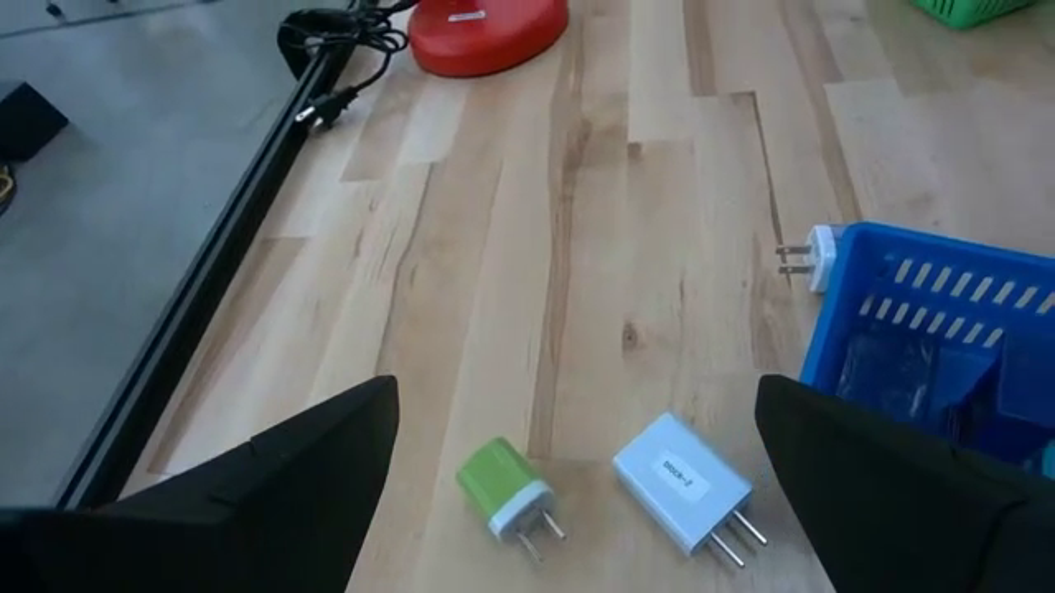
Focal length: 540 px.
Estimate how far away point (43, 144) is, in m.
2.47
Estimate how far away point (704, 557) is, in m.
0.22
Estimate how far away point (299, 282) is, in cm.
35.9
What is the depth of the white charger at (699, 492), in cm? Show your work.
Actual size ≈ 3.7 cm
Opposite edges: (662, 526), (730, 466)
Size in pixels = √((730 - 662)² + (526 - 466)²) = 91 px
Depth = focal length · actual size / size in pixels = 540 · 3.7 / 91 = 22.0 cm
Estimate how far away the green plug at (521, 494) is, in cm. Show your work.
Actual size ≈ 2.7 cm
Opposite edges: (488, 522), (540, 479)
Size in pixels = √((540 - 488)² + (522 - 479)²) = 67 px
Depth = focal length · actual size / size in pixels = 540 · 2.7 / 67 = 21.8 cm
